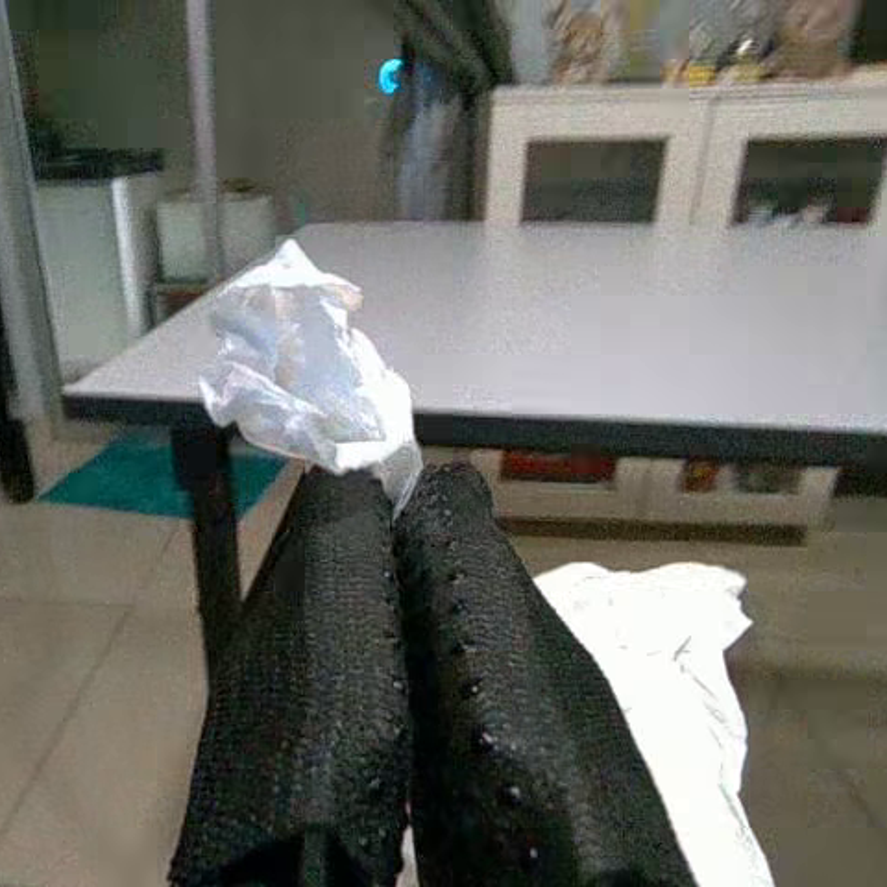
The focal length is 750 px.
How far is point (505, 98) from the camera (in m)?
1.22
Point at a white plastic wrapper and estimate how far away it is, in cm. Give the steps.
Pixel: (303, 383)
Edge pixels: (212, 314), (411, 408)
Apparent size = √((411 − 212)² + (408 − 314)²) = 220 px
Actual size ≈ 2.8 cm
Depth = focal length × actual size ÷ apparent size = 750 × 2.8 ÷ 220 = 9.5 cm
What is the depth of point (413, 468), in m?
0.09
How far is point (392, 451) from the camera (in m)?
0.09
